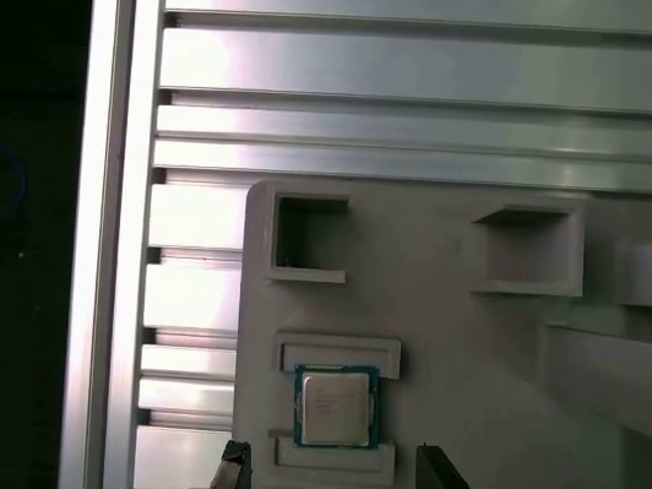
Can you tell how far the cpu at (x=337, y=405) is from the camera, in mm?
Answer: Depth: 212 mm.
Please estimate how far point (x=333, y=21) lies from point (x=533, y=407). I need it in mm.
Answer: That's roughly 213 mm.
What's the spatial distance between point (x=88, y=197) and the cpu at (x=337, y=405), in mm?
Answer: Best guess: 158 mm.
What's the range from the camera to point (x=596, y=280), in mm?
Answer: Somewhere near 234 mm.
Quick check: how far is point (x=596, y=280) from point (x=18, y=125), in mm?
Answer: Best guess: 1263 mm.
